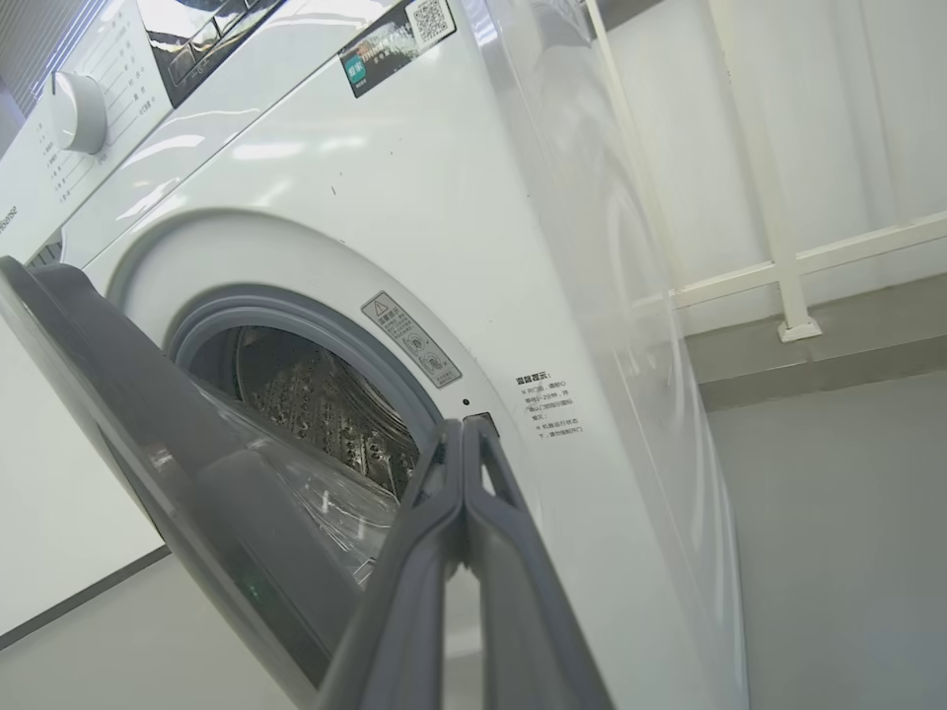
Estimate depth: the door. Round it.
about 18 cm

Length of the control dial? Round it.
about 5 cm

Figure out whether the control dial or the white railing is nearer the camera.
the control dial

